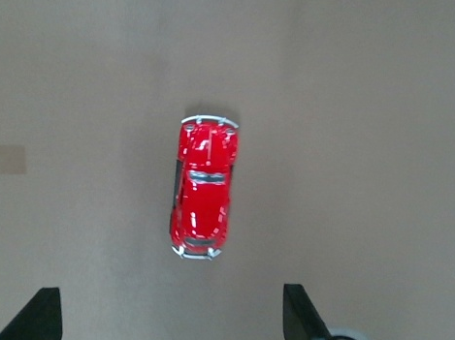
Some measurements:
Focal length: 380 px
Would a 0.07 m slot accommodate the toy widthwise?
(a) No
(b) Yes
Answer: (b) Yes
Along whichever side is longest, how long is the toy?
(a) 0.207 m
(b) 0.064 m
(c) 0.036 m
(d) 0.115 m
Answer: (d) 0.115 m
what is distance of the toy to the camera
(a) 0.583 m
(b) 0.276 m
Answer: (b) 0.276 m
